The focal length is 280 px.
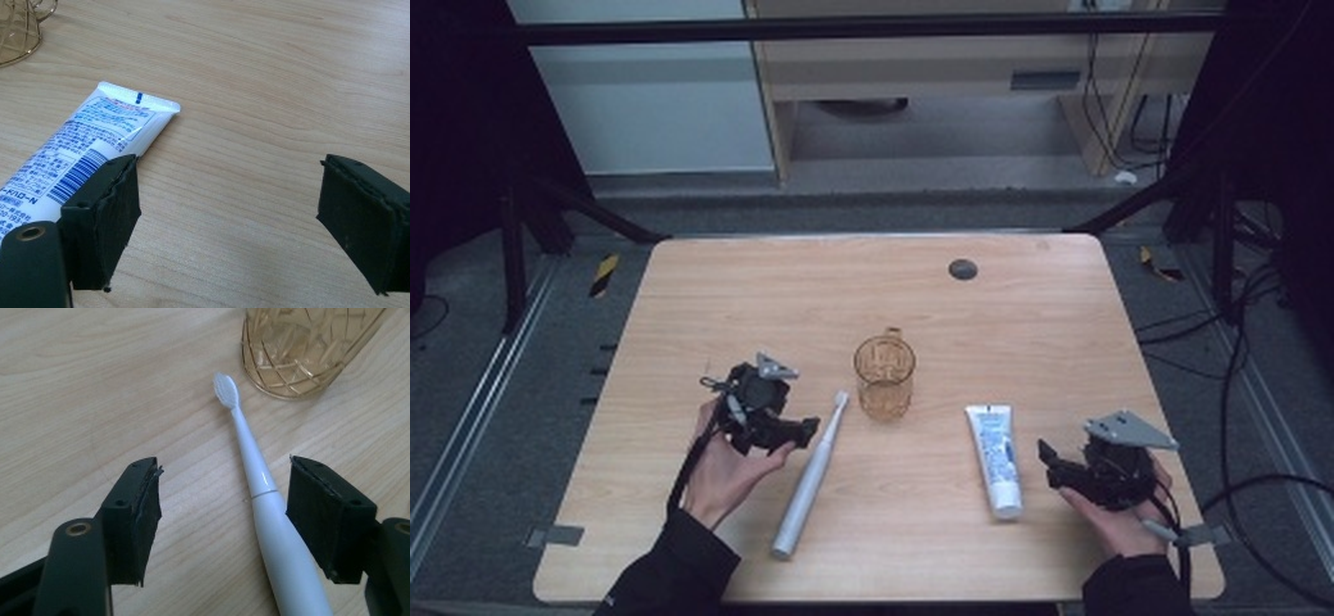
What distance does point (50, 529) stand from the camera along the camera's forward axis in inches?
6.27

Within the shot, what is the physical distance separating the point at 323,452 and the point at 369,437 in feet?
0.112

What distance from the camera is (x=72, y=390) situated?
189mm

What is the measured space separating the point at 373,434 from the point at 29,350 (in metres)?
0.250

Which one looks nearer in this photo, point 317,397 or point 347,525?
point 347,525

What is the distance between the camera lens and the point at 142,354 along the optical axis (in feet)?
0.658

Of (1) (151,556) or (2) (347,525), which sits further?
(1) (151,556)

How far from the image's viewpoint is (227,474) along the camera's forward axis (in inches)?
6.91

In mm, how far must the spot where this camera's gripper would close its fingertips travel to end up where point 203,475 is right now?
61

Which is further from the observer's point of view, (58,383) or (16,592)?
(58,383)

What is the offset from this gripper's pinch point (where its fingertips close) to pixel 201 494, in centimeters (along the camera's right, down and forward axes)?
(-0.8, 1.2, 5.7)

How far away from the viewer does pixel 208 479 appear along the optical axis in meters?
0.174

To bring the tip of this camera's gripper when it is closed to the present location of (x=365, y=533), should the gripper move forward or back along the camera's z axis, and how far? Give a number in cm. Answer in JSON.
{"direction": "back", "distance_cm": 4.2}

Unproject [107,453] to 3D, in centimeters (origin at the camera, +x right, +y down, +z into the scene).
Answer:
(-6.3, -0.5, 17.6)

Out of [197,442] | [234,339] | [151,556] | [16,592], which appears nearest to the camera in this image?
[16,592]

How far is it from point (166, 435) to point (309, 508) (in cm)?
11.5

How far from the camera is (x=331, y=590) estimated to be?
15.7cm

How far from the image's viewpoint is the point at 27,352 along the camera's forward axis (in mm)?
197

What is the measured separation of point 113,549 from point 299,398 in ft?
0.542

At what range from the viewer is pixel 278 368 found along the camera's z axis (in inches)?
6.87

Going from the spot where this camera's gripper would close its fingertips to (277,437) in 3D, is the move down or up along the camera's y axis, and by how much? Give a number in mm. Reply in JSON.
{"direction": "up", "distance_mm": 24}

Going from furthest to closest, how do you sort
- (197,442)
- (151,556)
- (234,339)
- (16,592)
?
(234,339)
(197,442)
(151,556)
(16,592)

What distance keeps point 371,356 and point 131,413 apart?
0.181 m

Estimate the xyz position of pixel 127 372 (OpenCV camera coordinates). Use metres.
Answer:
(-0.055, -0.063, 0.195)

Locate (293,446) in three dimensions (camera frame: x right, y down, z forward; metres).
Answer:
(0.057, -0.010, 0.184)

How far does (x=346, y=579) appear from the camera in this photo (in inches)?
3.05

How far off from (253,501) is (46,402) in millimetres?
151
